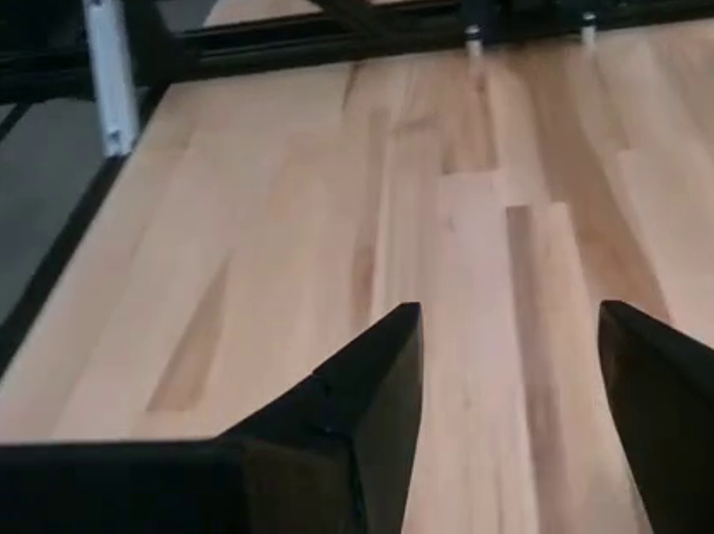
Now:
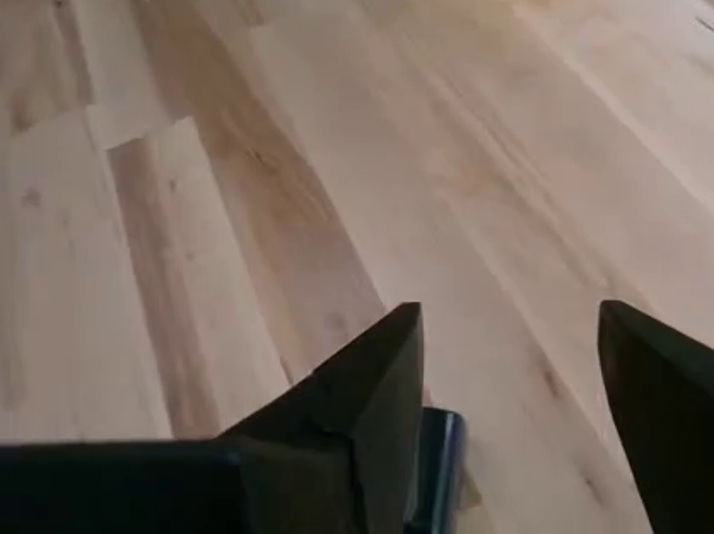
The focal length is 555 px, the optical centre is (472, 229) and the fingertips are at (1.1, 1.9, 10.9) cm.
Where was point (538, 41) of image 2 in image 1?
out of view
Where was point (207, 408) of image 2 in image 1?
[555, 419]
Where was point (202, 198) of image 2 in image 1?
[567, 266]
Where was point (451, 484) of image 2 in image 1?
out of view
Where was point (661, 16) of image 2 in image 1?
out of view
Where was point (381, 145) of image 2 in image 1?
[713, 275]
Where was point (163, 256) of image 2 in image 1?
[535, 301]
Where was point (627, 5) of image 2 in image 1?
out of view
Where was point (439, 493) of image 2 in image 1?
out of view
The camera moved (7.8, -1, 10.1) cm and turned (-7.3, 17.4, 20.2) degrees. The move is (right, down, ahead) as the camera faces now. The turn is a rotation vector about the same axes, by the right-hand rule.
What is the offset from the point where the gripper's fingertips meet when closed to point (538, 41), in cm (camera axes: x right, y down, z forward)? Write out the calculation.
In image 1: out of view, so can't triangulate
Estimated depth ~ 29.5 cm
Right of the camera = (x - centre x) * depth / focal length = (538 - 472) * 29.5 / 555 = 3.5 cm
Down from the camera = (y - centre y) * depth / focal length = (41 - 229) * 29.5 / 555 = -10.0 cm
From the fingertips = (right, down, depth) - fingertips = (3.5, -10.0, 29.5) - (1.1, 1.9, 10.9) = (2.4, -11.9, 18.6) cm
Is that point where the fingertips would close? no
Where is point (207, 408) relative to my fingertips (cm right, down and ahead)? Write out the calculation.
In image 1: (555, 419)
Lens distortion: small
Without the rotation = (555, 419) rotated by (7.3, -17.4, -20.2) degrees = (434, 332)
Disparity in x = 434 - 207 = 227 px
Pixels from centre = 434 - 472 = -38 px
Depth = (focal length * move right - pixels from centre * move ahead) / disparity = (555 * 7.8 - (-38) * 10.1) / 227 = (4329 - (-383.8)) / 227 = 4712.8 / 227 = 20.8 cm
Right of the camera = (x - centre x) * depth / focal length = (207 - 472) * 20.8 / 555 = -9.9 cm
Down from the camera = (y - centre y) * depth / focal length = (408 - 229) * 20.8 / 555 = 6.7 cm
From the fingertips = (right, down, depth) - fingertips = (-9.9, 6.7, 20.8) - (1.1, 1.9, 10.9) = (-11.0, 4.8, 9.9) cm
Is that point where the fingertips would close? no
